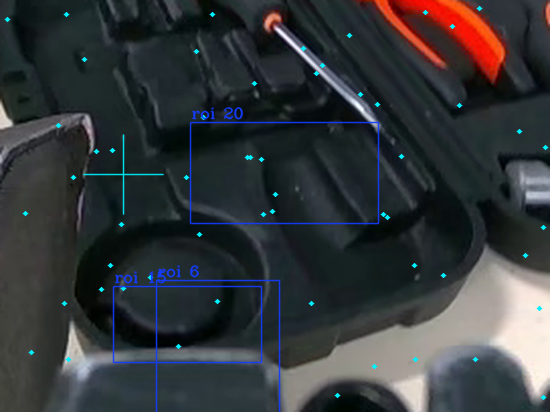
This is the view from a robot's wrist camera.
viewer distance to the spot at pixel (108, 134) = 0.291 m
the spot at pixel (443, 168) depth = 0.282 m
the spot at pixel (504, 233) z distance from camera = 0.280 m
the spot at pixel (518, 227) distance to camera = 0.276 m
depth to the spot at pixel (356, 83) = 0.313 m
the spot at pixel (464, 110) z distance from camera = 0.318 m
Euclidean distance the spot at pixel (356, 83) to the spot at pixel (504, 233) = 0.082 m
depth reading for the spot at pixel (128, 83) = 0.308 m
